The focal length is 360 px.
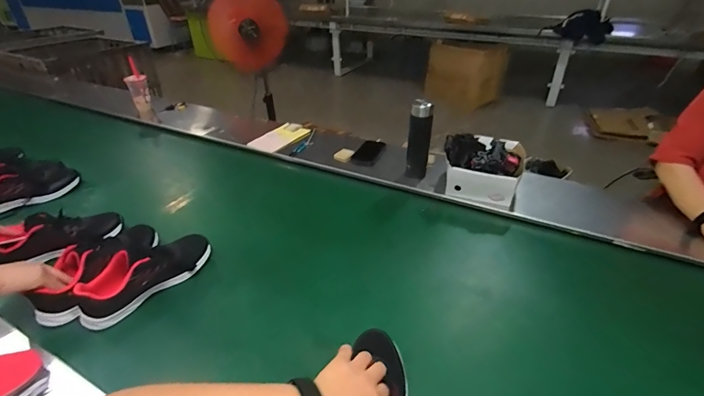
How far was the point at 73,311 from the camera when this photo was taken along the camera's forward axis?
69.9 centimetres

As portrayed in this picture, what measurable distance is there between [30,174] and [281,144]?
0.718 m

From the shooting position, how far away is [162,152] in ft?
4.257

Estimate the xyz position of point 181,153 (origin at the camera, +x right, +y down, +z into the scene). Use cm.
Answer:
(-59.4, -15.6, 127.6)

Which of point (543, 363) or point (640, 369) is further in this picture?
point (543, 363)

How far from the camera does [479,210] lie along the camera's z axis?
994 millimetres

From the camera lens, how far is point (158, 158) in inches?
48.84

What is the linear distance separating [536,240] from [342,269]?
48.4 centimetres

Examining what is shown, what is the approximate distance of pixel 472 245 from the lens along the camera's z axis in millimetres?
907

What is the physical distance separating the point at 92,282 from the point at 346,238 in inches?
20.11

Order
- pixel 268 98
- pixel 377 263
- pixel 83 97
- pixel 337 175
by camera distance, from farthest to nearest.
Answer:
pixel 268 98, pixel 83 97, pixel 337 175, pixel 377 263

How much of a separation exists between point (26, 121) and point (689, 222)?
7.947 feet

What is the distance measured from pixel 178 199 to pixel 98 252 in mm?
299

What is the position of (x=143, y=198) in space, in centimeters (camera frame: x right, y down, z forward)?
(-59.3, 0.1, 103.6)

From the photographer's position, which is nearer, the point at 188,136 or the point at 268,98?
the point at 188,136

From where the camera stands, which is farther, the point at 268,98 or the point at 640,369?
the point at 268,98

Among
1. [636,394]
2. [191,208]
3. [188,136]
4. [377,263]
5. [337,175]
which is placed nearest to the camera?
[636,394]

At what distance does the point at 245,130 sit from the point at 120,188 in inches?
25.24

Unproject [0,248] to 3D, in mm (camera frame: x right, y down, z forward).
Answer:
(-726, 104, 754)

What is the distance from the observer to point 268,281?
2.506 feet

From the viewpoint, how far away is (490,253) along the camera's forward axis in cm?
88.4

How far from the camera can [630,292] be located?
708mm

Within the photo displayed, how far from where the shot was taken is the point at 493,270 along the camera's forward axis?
84.2 centimetres
